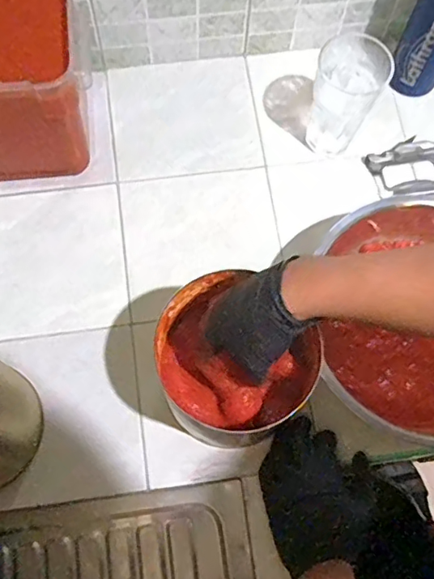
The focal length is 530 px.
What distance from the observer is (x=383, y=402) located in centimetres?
59.8

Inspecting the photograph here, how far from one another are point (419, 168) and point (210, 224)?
29.7cm

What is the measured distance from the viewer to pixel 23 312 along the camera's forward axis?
648mm

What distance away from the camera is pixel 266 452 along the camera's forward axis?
586 mm

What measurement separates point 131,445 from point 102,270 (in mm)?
225

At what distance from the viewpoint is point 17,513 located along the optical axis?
0.56m

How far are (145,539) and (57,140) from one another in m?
0.47

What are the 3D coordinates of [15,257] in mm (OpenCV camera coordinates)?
(-257, -39, 679)

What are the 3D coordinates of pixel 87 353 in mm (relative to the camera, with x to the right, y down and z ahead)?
(-156, 78, 628)

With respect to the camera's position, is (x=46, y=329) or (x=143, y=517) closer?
(x=143, y=517)

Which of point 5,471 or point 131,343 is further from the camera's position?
point 131,343

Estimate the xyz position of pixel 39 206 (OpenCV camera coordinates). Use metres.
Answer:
(-0.233, -0.107, 0.703)

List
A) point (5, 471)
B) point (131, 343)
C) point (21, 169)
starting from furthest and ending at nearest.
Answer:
point (21, 169), point (131, 343), point (5, 471)

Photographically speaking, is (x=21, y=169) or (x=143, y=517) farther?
(x=21, y=169)

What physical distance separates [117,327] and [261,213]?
243mm

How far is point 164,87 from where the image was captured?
781 millimetres

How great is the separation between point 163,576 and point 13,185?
1.723ft

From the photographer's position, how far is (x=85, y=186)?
717mm

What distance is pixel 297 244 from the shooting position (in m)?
0.71

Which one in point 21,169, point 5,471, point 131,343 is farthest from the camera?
point 21,169

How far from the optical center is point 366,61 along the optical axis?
2.241 ft

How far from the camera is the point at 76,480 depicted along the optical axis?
1.901ft

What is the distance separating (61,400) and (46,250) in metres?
0.20
